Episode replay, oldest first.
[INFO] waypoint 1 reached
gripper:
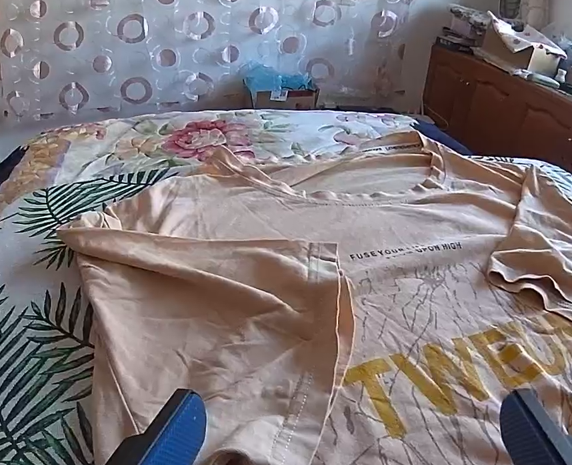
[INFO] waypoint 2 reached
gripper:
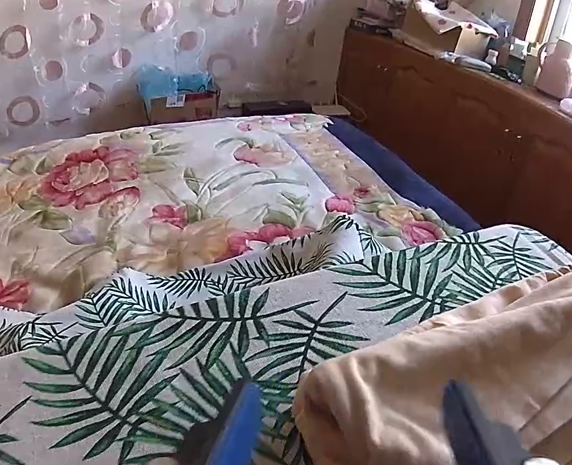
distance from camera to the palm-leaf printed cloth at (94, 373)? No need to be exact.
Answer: 19 centimeters
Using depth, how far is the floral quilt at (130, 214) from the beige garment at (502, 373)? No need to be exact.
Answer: 74 centimeters
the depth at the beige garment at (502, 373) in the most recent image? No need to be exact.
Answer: 14 centimeters
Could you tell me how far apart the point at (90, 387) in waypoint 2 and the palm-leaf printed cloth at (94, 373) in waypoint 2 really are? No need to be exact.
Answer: 1 centimeter
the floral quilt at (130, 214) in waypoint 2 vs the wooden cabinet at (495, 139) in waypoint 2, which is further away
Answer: the wooden cabinet
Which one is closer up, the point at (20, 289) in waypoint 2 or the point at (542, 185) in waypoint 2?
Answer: the point at (20, 289) in waypoint 2
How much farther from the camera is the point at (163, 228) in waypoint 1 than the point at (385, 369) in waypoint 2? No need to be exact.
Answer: 13 centimeters
